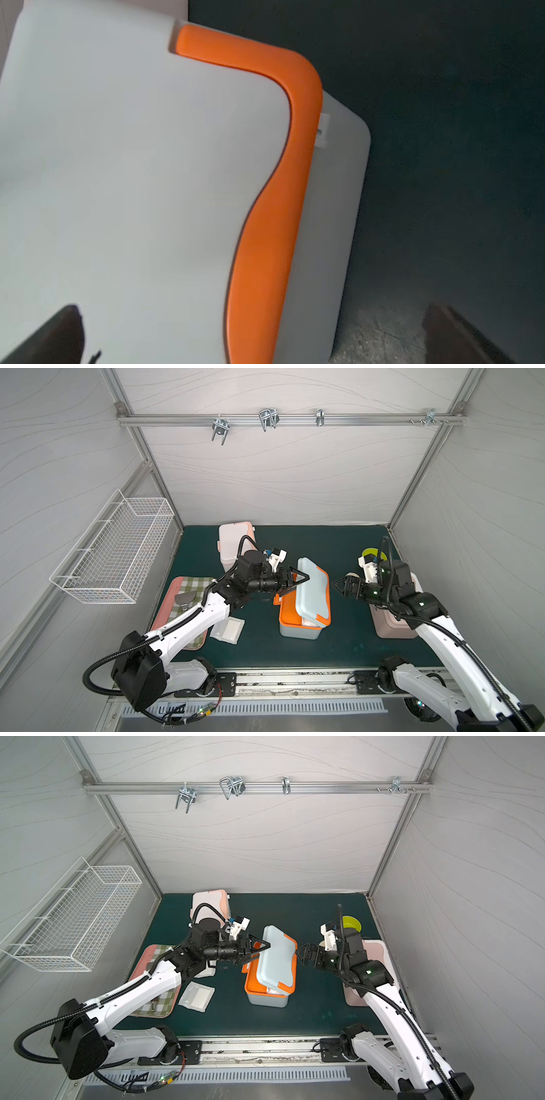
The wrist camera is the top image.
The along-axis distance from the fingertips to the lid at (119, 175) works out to 0.082 m.
